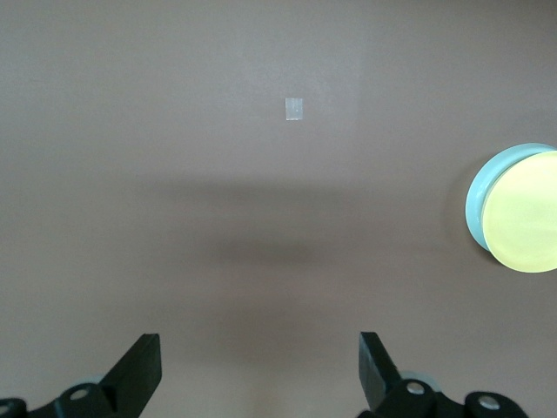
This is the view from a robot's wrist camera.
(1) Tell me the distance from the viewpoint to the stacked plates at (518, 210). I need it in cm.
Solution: 48.7
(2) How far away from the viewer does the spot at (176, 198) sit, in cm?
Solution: 50.9
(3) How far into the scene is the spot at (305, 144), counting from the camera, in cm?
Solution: 49.4
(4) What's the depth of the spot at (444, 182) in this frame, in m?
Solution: 0.512
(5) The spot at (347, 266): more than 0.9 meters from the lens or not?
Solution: no
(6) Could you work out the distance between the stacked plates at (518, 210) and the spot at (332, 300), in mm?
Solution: 307
